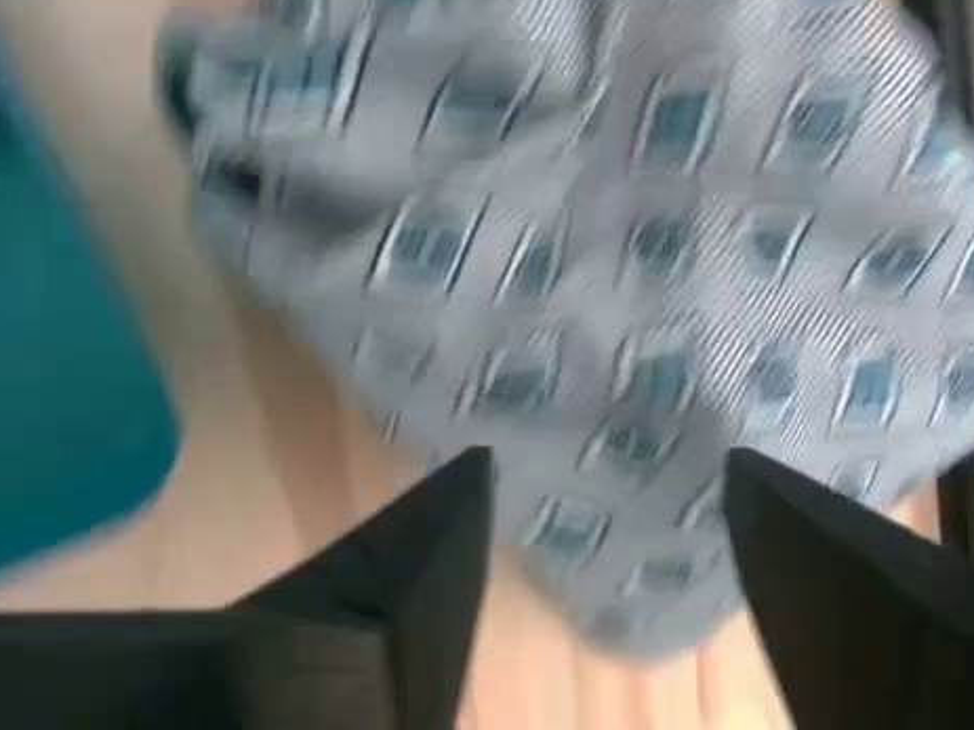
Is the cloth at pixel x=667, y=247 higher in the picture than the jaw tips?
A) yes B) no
A
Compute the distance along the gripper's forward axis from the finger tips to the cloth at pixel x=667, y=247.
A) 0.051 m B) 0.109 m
A
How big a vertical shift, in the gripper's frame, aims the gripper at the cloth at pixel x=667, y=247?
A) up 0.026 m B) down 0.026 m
A
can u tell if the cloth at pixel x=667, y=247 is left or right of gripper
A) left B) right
B
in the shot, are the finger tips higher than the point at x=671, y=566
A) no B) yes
B
